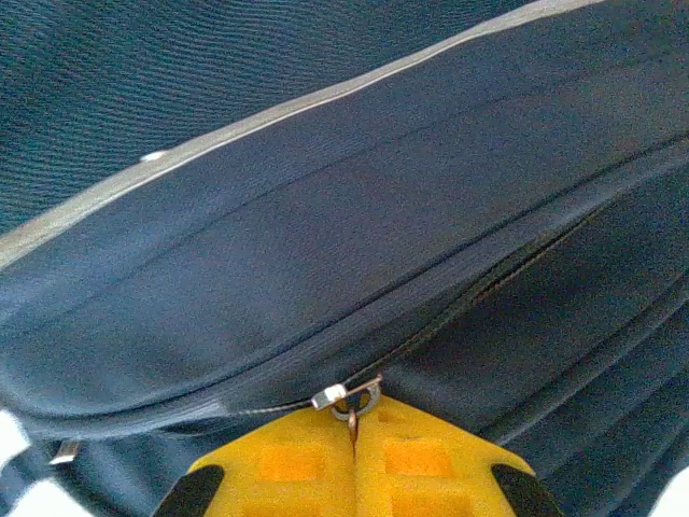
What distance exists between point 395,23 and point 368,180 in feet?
0.142

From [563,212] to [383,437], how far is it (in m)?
0.063

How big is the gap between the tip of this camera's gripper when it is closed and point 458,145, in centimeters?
6.4

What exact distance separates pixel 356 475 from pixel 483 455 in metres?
0.020

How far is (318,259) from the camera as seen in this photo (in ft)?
0.278

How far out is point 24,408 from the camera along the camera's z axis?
0.086 metres

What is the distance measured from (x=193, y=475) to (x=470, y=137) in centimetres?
8.4

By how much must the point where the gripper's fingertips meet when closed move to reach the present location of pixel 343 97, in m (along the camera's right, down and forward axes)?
(-0.002, -0.071, 0.001)

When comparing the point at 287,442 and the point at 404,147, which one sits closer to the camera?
the point at 287,442

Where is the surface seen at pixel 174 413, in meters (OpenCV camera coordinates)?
(-0.034, 0.030, 0.084)

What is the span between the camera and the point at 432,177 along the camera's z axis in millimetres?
91

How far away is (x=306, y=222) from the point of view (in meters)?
0.086

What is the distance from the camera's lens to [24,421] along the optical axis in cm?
8.7

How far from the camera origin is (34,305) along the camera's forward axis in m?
0.085

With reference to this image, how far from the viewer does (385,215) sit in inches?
3.44

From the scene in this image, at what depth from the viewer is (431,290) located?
8.6 centimetres

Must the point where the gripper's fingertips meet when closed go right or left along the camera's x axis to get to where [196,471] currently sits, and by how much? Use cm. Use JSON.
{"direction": "left", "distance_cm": 2.4}

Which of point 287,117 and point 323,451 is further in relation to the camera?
point 287,117

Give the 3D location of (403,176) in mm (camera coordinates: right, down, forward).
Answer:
(12, -18, 90)

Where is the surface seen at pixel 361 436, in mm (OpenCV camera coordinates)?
(3, 29, 72)

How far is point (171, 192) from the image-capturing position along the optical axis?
0.086m

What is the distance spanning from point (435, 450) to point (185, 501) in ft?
0.127
